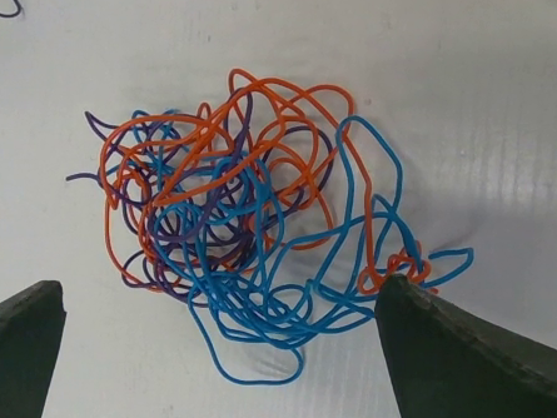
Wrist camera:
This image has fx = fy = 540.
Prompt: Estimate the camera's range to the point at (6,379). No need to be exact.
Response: Around 10 cm

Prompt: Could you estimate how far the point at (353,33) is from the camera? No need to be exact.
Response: Around 21 cm

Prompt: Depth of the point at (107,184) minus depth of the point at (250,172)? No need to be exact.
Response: Around 4 cm

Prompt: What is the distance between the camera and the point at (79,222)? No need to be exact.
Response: Around 29 cm

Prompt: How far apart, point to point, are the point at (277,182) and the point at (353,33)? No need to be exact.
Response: Around 7 cm

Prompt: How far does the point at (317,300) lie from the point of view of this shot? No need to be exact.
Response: Around 23 cm

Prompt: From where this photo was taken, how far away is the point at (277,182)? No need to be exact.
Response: Around 23 cm

